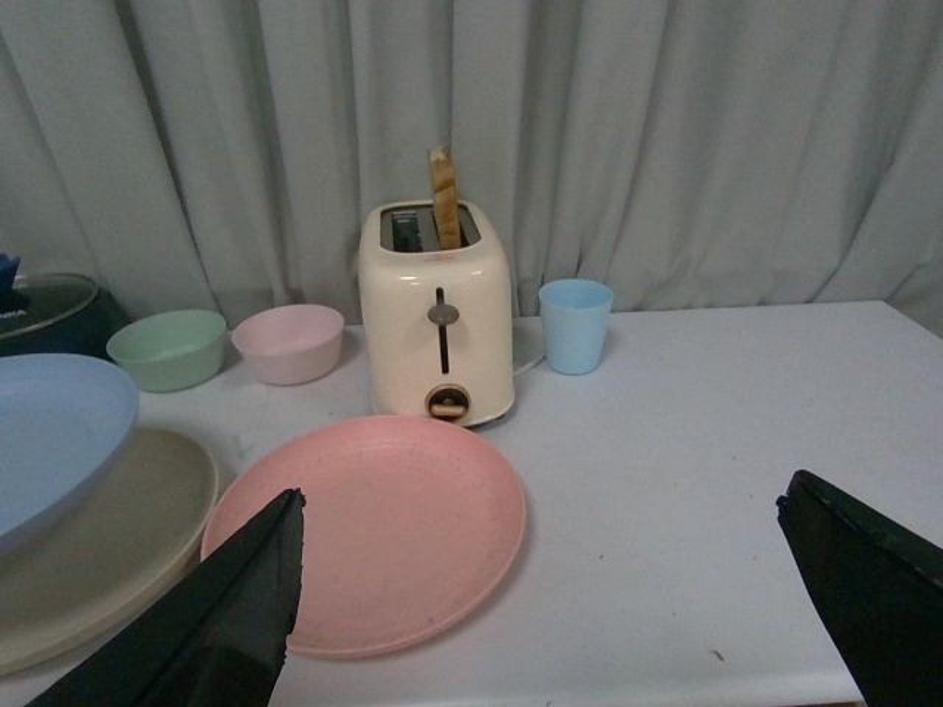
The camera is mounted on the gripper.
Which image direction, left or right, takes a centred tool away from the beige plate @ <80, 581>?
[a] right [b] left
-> [a] right
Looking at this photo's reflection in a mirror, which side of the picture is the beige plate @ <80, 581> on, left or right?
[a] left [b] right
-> [b] right
